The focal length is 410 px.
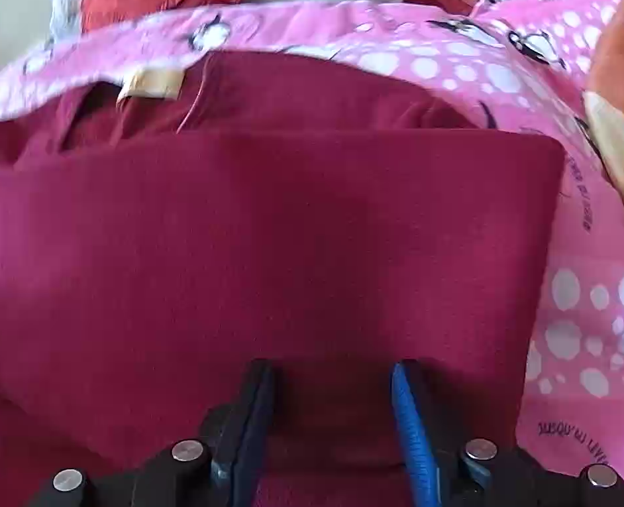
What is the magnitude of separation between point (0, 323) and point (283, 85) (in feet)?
0.551

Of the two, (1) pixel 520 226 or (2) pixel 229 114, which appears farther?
(2) pixel 229 114

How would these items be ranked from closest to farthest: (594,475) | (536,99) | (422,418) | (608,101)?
1. (594,475)
2. (422,418)
3. (536,99)
4. (608,101)

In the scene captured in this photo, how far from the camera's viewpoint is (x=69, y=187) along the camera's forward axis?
15.0 centimetres

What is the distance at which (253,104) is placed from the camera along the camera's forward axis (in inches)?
6.88

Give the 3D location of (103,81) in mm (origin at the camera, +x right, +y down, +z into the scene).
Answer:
(-135, -112, 222)

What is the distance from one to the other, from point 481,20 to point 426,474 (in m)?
0.366

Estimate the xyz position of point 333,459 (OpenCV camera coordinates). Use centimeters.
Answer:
(0.6, 5.9, 10.6)

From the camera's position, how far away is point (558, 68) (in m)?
0.256

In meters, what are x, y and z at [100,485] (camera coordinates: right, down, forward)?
(-0.045, 0.048, 0.068)

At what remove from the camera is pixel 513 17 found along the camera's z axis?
291 mm

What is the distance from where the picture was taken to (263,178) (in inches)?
5.04

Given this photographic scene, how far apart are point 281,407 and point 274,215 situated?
0.186 ft

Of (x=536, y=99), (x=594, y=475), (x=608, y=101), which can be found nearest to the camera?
(x=594, y=475)

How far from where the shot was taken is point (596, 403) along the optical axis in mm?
128

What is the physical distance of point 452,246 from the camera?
0.113m

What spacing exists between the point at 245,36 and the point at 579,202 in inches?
9.29

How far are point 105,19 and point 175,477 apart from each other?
713 mm

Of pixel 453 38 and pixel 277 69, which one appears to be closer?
pixel 277 69

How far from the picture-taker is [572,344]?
0.458 feet

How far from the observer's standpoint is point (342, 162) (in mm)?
126

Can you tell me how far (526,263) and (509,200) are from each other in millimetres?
20
